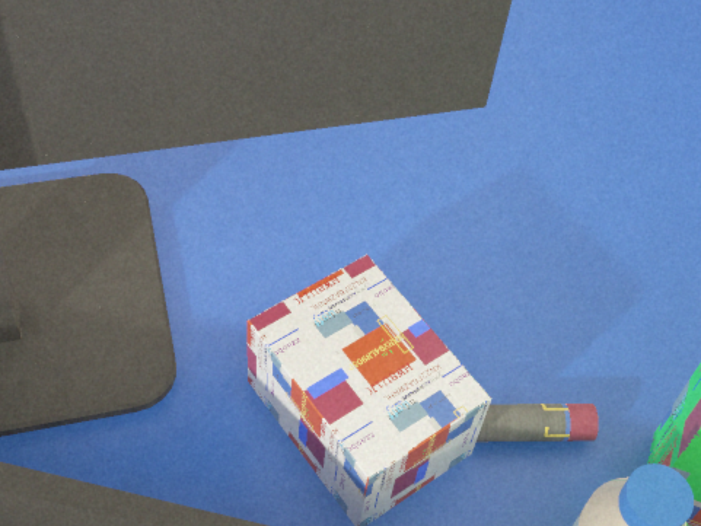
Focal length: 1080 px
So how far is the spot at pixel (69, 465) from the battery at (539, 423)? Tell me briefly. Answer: approx 10.1 inches
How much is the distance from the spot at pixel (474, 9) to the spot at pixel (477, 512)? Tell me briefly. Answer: About 10.5 inches apart.
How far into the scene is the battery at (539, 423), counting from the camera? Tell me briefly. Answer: About 23.6 inches from the camera.
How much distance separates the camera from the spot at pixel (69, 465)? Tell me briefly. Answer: Roughly 23.2 inches from the viewpoint.
